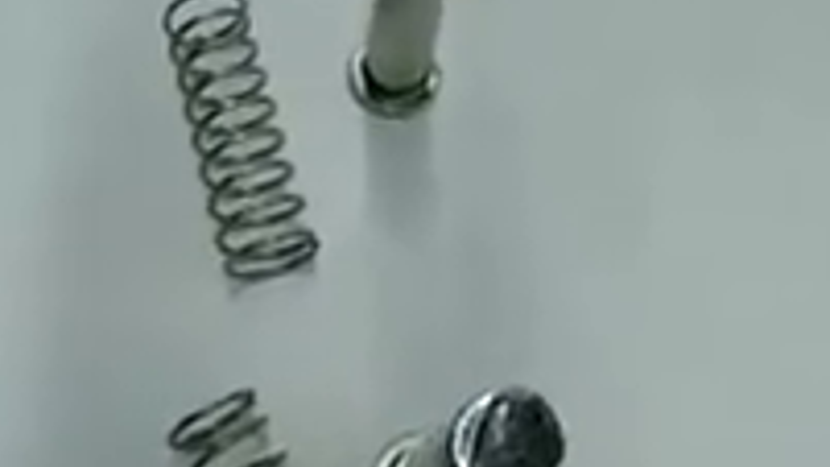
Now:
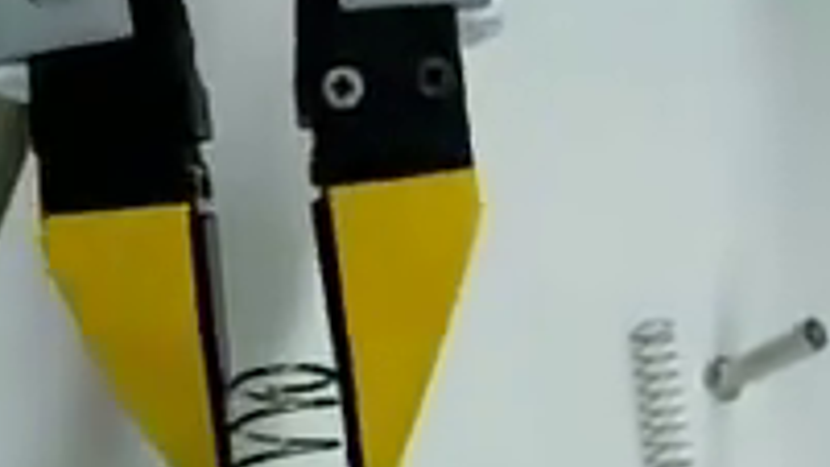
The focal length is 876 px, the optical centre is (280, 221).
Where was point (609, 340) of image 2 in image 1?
[140, 63]
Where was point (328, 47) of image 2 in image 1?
moved
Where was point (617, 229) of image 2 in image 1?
out of view
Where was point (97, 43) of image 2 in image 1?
moved
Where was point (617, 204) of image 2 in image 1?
out of view
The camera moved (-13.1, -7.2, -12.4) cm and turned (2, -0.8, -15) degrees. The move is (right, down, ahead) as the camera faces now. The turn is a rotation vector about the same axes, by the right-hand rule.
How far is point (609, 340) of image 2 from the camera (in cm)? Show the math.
In image 1: (140, 63)
Lens distortion: too large to triangulate
Estimated depth ≈ 29.0 cm
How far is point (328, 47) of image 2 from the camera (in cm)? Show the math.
In image 1: it moved, so can't triangulate
Estimated depth ≈ 11.6 cm
